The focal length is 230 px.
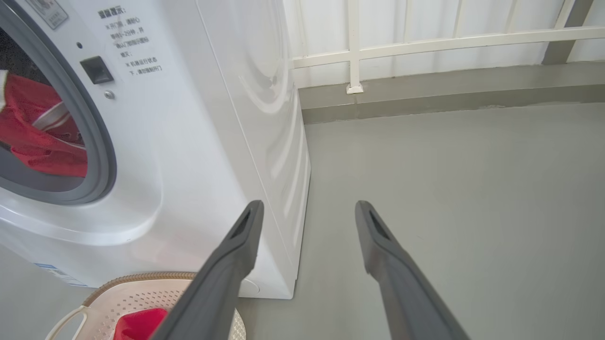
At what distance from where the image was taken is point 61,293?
0.649m

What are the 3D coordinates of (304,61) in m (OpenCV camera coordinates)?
(0.019, -0.640, 1.138)

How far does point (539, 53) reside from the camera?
104.8 cm

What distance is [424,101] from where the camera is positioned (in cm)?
101.1

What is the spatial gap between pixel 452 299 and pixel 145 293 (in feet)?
2.053

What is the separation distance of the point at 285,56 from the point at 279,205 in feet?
1.182

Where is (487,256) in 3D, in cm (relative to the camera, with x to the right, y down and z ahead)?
(43.0, 15.2, 52.0)

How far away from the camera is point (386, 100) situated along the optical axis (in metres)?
1.037

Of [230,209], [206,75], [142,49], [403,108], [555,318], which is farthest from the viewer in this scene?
[403,108]

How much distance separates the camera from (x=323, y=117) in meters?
1.126

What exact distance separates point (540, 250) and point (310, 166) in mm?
665

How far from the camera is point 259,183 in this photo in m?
0.342

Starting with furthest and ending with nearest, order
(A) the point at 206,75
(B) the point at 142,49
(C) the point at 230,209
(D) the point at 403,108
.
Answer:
(D) the point at 403,108 > (C) the point at 230,209 > (A) the point at 206,75 > (B) the point at 142,49

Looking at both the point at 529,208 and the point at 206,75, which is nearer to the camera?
the point at 206,75

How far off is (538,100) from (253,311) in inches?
53.93

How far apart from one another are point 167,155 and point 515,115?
4.191 feet

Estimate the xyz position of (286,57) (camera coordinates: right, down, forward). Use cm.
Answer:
(-3.5, -31.7, 54.8)

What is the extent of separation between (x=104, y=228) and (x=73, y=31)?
328mm

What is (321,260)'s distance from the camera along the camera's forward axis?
588 millimetres

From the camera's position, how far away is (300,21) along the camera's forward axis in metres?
1.033

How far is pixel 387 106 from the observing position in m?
1.049

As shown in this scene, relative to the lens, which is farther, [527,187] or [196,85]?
[527,187]

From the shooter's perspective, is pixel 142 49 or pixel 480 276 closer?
pixel 142 49
